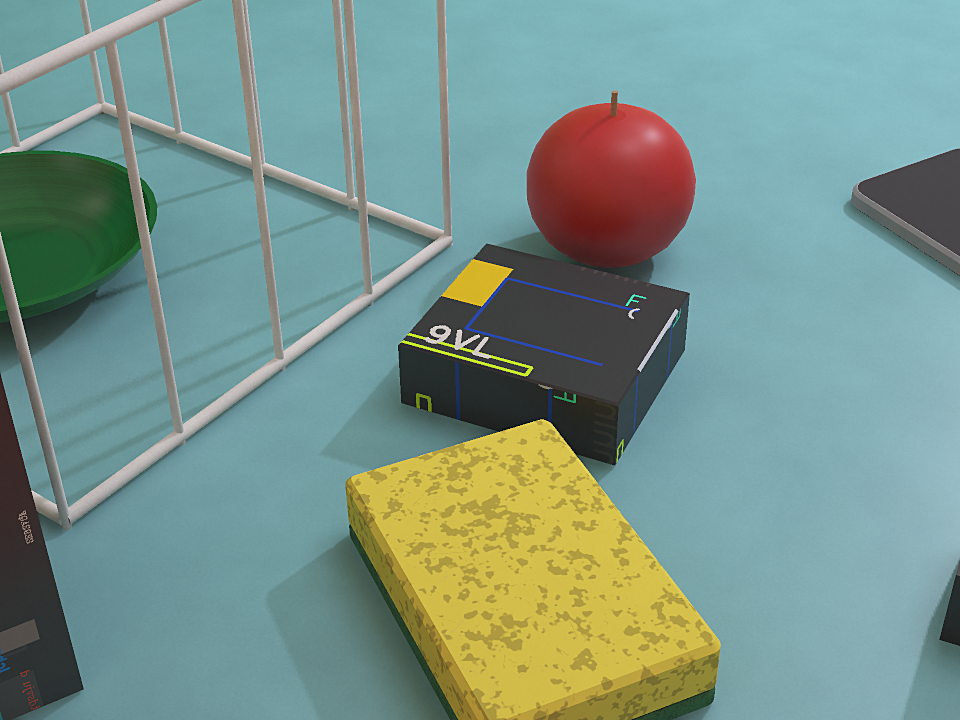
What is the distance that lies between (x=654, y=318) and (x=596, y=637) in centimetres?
15.3

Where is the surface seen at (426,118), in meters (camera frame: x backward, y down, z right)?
(-0.712, -0.117, -0.026)

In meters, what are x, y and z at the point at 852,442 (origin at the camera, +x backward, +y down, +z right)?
(-0.515, 0.029, 0.131)

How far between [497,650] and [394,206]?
0.28m

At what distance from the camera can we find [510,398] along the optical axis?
0.51 metres

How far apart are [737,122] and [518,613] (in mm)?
360

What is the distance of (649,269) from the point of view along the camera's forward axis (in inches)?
23.78

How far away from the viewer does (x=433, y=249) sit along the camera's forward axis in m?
0.61

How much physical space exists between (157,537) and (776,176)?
33.3 centimetres

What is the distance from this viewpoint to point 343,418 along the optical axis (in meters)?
0.53

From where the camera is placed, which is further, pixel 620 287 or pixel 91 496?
pixel 620 287

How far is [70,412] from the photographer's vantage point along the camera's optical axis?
534 millimetres

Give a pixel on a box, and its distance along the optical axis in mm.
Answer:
(545, 349), 514 mm

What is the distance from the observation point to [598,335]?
52.1 centimetres

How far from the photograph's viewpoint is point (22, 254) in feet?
2.01

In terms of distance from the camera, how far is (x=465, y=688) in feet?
1.30

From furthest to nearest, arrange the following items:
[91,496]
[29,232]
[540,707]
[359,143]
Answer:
[29,232]
[359,143]
[91,496]
[540,707]

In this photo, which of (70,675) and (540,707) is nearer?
(540,707)
